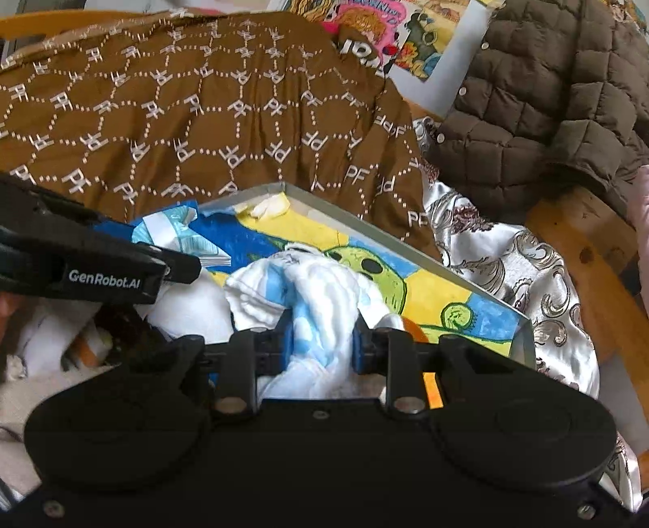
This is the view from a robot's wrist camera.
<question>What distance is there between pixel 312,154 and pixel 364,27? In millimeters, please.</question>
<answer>695 millimeters.</answer>
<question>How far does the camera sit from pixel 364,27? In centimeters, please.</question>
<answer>66.7 centimeters.</answer>
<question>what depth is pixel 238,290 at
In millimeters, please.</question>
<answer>139 millimeters.</answer>
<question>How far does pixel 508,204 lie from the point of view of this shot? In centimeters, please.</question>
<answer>43.9 centimeters.</answer>
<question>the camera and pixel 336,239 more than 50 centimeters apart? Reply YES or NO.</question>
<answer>NO.</answer>
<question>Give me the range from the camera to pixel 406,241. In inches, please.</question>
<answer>11.3 inches.</answer>
